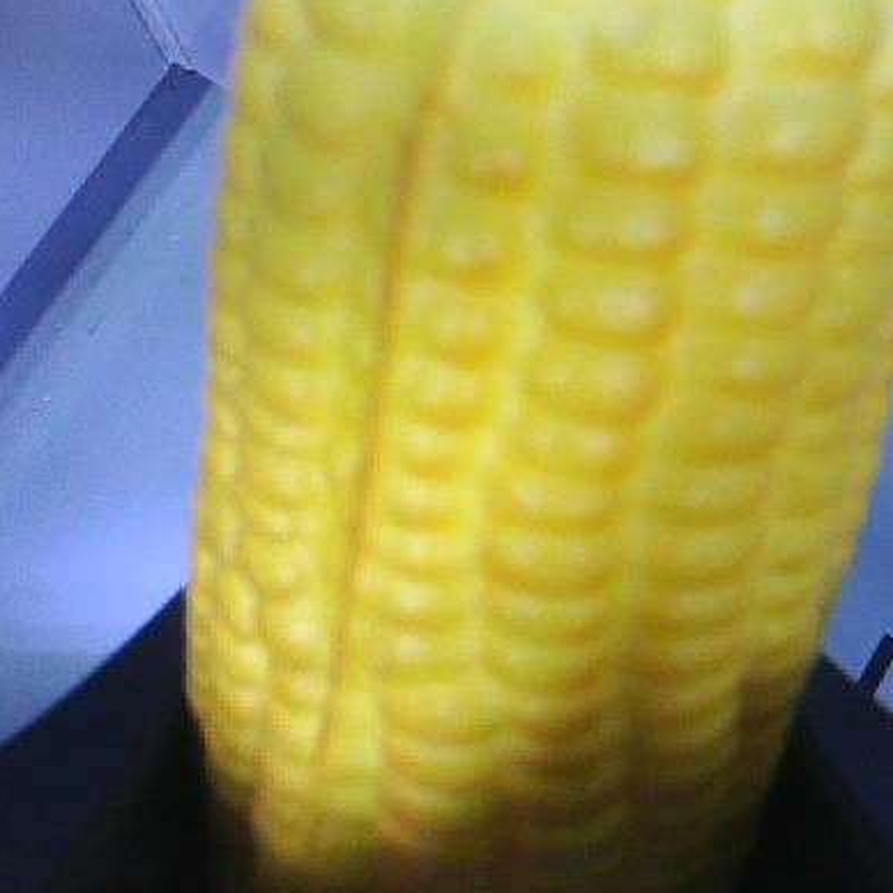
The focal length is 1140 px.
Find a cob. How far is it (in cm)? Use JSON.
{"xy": [594, 120], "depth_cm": 6.4}
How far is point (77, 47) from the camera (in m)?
1.00
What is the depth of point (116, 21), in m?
1.03
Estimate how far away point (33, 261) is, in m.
1.16
